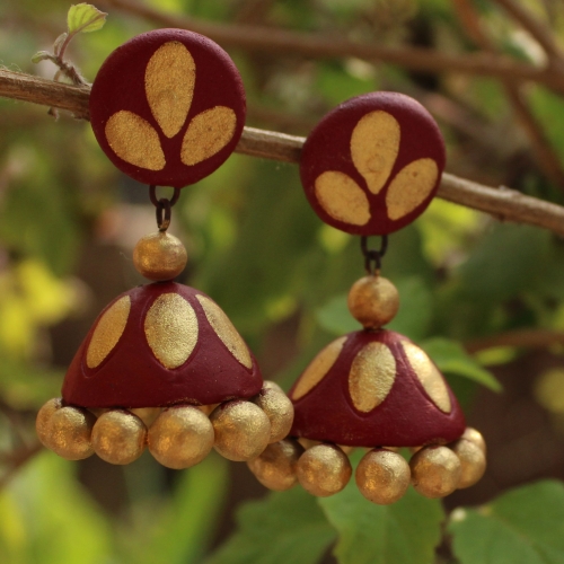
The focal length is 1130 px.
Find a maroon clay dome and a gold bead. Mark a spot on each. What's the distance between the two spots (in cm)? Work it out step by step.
Maroon clay dome: at (161, 354), depth ~ 15.3 cm
Gold bead: at (181, 437), depth ~ 14.6 cm
Difference across the image ~ 1.1 cm
Depth difference = 15.3 - 14.6 = 0.7 cm
Distance = sqrt(difference across the image**2 + depth difference**2) = sqrt(1.1**2 + 0.7**2) = 1.3 cm
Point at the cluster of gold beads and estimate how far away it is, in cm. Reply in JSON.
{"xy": [167, 430], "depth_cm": 14.7}
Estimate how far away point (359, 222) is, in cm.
16.7
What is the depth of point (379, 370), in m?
0.162
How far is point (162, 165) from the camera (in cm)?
15.7
